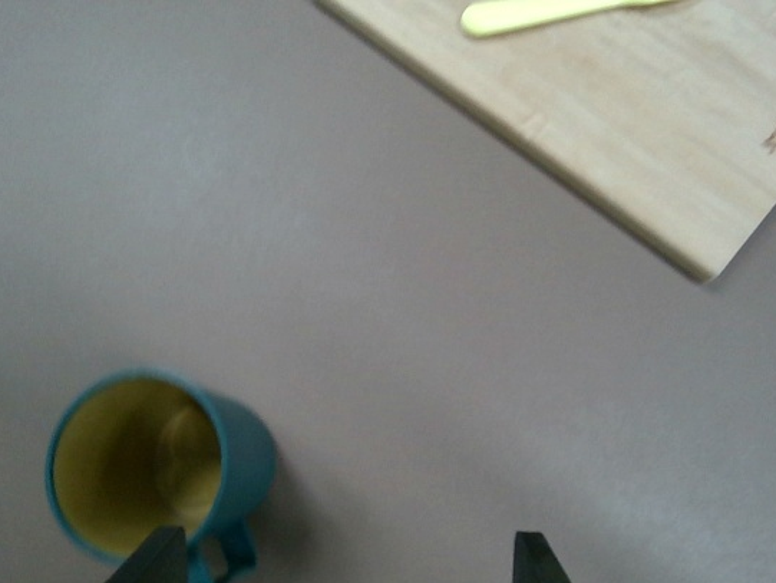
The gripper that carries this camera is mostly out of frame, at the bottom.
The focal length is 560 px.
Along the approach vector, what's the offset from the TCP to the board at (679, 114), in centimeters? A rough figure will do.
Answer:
20 centimeters.
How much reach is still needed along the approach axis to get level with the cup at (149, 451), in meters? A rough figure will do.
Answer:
0.16 meters.
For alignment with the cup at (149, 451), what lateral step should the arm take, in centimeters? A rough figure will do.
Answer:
13 centimeters left.
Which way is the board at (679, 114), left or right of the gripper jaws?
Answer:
Right.
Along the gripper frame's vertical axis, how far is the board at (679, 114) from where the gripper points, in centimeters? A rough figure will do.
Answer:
19 centimeters up.
